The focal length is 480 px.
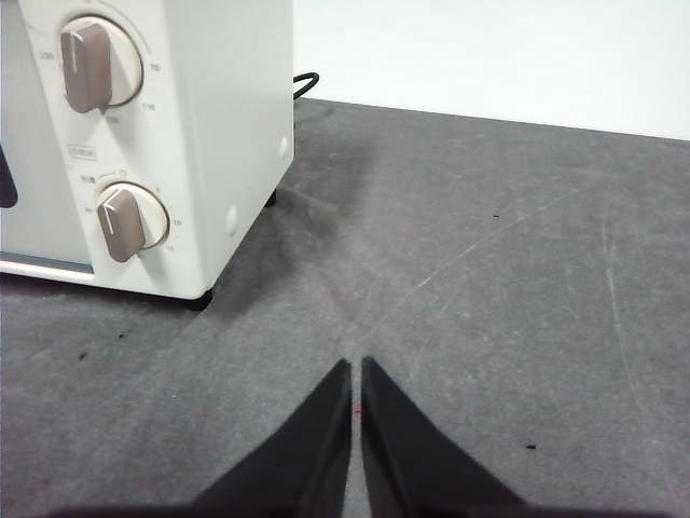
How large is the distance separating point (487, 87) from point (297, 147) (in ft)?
0.91

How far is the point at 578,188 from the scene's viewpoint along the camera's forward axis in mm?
498

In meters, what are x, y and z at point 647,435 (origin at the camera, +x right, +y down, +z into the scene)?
(0.151, 0.091, 0.251)

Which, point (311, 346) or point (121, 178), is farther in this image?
point (311, 346)

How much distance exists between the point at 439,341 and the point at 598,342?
0.10 metres

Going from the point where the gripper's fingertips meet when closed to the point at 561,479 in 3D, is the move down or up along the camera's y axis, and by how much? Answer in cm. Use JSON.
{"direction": "down", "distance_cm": 7.4}

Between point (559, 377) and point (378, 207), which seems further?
point (378, 207)

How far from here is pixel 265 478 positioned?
0.07 metres

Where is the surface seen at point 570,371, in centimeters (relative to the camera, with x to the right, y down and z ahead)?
(12.6, 6.7, 28.5)

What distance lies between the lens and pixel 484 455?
0.23m

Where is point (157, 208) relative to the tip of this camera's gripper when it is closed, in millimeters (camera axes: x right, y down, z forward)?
(-97, -54, 117)

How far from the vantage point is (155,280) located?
0.876 feet

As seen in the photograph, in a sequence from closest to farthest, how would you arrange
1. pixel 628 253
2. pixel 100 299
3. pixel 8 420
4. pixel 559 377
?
pixel 8 420 → pixel 559 377 → pixel 100 299 → pixel 628 253

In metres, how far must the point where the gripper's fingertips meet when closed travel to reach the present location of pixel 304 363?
0.16

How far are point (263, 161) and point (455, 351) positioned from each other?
182 mm

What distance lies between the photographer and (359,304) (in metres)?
0.32

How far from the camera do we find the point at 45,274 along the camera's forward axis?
279mm

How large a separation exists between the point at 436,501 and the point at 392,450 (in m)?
0.01

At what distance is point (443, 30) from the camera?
0.61 m

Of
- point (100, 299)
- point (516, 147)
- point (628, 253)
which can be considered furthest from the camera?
point (516, 147)

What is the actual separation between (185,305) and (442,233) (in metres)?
0.21

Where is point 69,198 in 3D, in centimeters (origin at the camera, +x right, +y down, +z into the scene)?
(-14.4, -3.0, 24.8)

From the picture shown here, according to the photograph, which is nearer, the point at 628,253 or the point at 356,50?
the point at 628,253

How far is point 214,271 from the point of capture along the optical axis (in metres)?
0.28

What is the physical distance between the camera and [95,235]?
0.841 ft

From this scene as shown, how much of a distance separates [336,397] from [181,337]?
0.693ft

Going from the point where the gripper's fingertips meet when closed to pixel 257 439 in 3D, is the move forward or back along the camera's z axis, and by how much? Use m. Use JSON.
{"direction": "forward", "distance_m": 0.110}
